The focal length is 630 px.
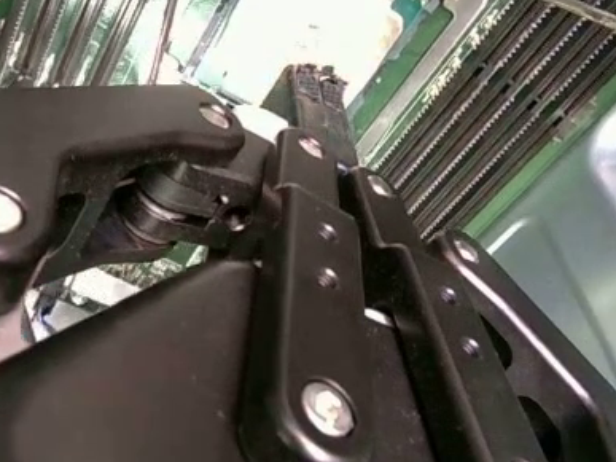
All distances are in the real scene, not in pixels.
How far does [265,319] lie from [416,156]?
0.439 ft

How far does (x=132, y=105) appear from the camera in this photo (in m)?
0.106

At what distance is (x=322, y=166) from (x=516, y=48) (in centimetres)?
8.6

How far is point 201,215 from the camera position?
11.8 cm

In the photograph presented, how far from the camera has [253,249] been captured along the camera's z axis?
10.9 cm

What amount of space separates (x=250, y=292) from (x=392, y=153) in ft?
0.405

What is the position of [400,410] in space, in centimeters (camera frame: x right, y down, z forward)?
(1.2, 2.4, 8.6)

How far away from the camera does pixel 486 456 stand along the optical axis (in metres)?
0.076

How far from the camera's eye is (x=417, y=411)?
3.44 inches

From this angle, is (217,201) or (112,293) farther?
(112,293)

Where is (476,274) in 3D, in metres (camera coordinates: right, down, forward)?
(0.032, 0.008, 0.124)

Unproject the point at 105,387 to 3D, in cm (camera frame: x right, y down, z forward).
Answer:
(-2.1, 1.6, 6.3)

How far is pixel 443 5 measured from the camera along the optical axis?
0.175m

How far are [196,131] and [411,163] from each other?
0.358 feet

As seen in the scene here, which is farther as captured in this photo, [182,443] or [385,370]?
[385,370]

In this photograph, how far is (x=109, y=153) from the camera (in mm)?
94

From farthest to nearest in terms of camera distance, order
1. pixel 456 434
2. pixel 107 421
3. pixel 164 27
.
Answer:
1. pixel 164 27
2. pixel 456 434
3. pixel 107 421

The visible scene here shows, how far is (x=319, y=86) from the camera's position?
168mm

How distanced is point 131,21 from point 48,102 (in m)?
0.093

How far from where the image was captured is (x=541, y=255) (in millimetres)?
197

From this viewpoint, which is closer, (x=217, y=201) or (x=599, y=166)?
(x=217, y=201)

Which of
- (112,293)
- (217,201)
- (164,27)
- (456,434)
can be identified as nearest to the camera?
(456,434)

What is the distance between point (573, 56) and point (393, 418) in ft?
0.458
